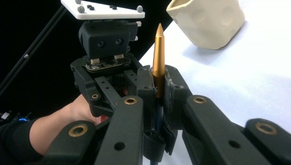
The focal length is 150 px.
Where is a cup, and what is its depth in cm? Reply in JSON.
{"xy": [206, 20], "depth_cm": 23.0}
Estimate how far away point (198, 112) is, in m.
0.066
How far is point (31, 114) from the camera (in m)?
0.956
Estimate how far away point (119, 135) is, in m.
0.054
